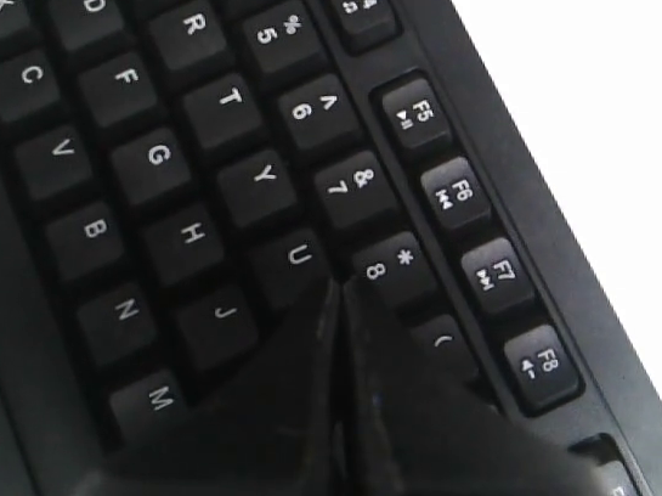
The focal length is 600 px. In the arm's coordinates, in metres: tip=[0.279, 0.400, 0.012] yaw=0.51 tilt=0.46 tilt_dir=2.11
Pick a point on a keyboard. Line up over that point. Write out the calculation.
Keyboard: at (210, 118)
Where the gripper would land: (340, 349)
Offset right in the picture ~ -0.030 m
Offset up in the picture ~ 0.049 m
Picture right, in the arm's axes = (cos(yaw), sin(yaw)) = (cos(0.51), sin(0.51)) = (0.873, 0.488)
Picture up, in the arm's axes = (-sin(yaw), cos(yaw)) = (-0.488, 0.873)
Move = offset right * picture right + offset up * picture up = -0.030 * (0.873, 0.488) + 0.049 * (-0.488, 0.873) = (-0.050, 0.028) m
Goal = tip + move = (0.279, 0.400) + (-0.050, 0.028) = (0.229, 0.428) m
Distance to move = sqrt((-0.050)**2 + 0.028**2) = 0.057 m
Lined up before the move (within 0.02 m)? 0.057 >= 0.02, so no
